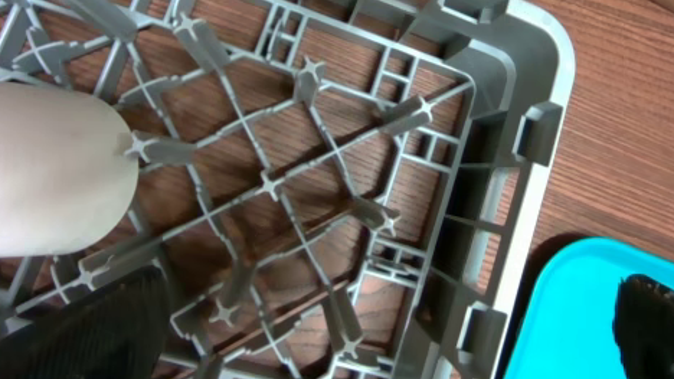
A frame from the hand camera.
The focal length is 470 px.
Query: Along the approach vector, what's the offset from the TCP to the square grey plastic dish rack seen at (500,56) in inches?
Result: 6.9
Query: Which direction, left or right, aligns the end effector with the square grey plastic dish rack seen at (500,56)?
Result: right
